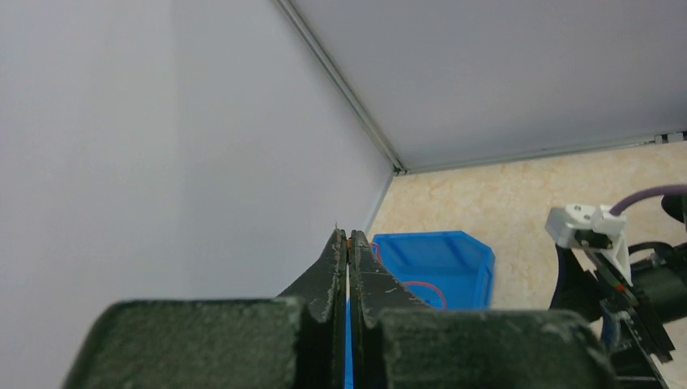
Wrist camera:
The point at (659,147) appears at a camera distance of 66.0 cm.
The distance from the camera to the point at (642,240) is 57.2 cm.
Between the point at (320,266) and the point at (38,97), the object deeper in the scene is the point at (38,97).
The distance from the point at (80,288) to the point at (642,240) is 90.1 cm.
